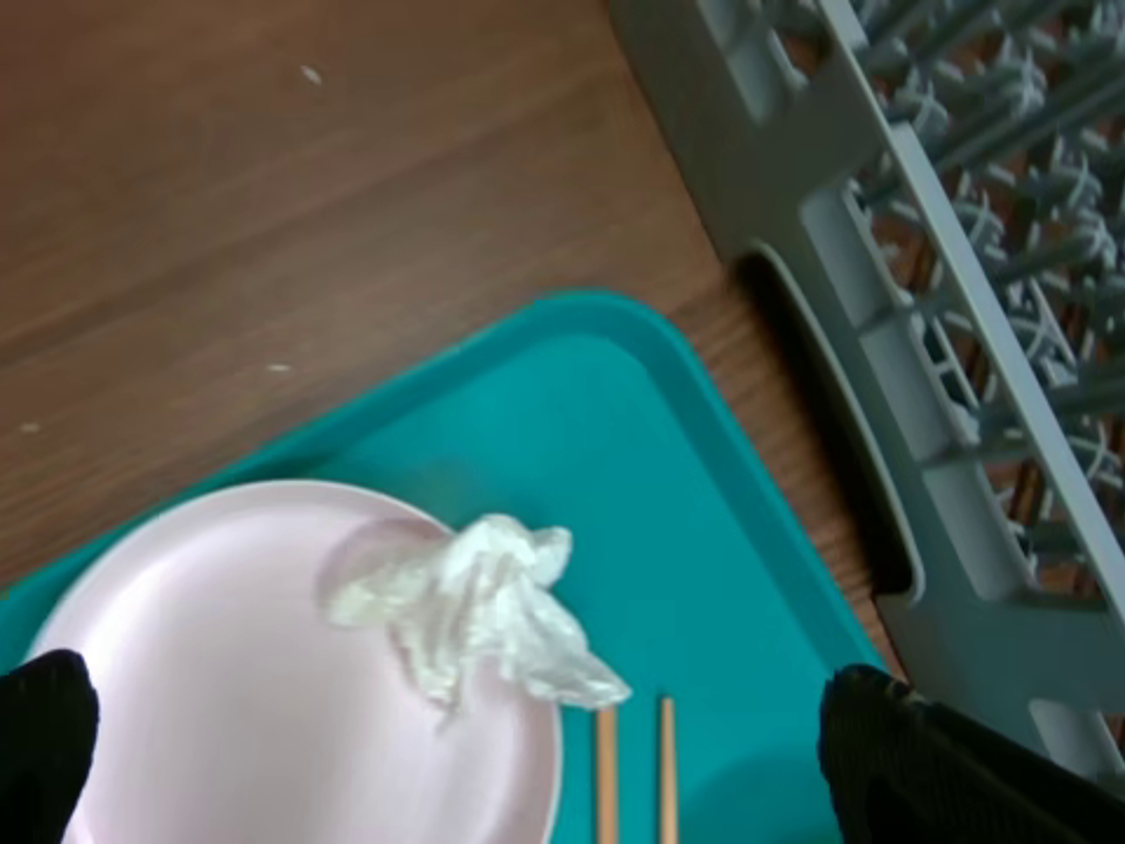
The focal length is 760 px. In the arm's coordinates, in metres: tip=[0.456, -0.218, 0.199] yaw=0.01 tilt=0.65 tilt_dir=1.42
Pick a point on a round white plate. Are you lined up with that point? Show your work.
Round white plate: at (275, 742)
Going straight down, the gripper lands at: (397, 610)
Offset right in the image ≈ -0.042 m
Offset up in the image ≈ -0.048 m
Image right, in the arm's axes = (cos(yaw), sin(yaw)) = (cos(0.01), sin(0.01)) = (1.000, 0.010)
Image up, in the arm's axes = (-sin(yaw), cos(yaw)) = (-0.010, 1.000)
Move = offset right × image right + offset up × image up = -0.042 × (1.000, 0.010) + (-0.048) × (-0.010, 1.000) = (-0.042, -0.048) m
New position = tip + move = (0.456, -0.218) + (-0.042, -0.048) = (0.414, -0.266) m
Distance to move = √((-0.042)² + (-0.048)²) = 0.064 m
Lined up (within 0.02 m)? 0.064 ≥ 0.02, so no
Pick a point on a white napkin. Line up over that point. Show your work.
White napkin: at (455, 589)
Going straight down, the gripper lands at: (397, 610)
Offset right in the image ≈ 0.018 m
Offset up in the image ≈ 0.008 m
Image right, in the arm's axes = (cos(yaw), sin(yaw)) = (cos(0.01), sin(0.01)) = (1.000, 0.010)
Image up, in the arm's axes = (-sin(yaw), cos(yaw)) = (-0.010, 1.000)
Move = offset right × image right + offset up × image up = 0.018 × (1.000, 0.010) + 0.008 × (-0.010, 1.000) = (0.018, 0.008) m
New position = tip + move = (0.456, -0.218) + (0.018, 0.008) = (0.474, -0.210) m
Distance to move = √(0.018² + 0.008²) = 0.01970 m
Lined up before moving (within 0.02 m)? 0.01970 < 0.02, so yes
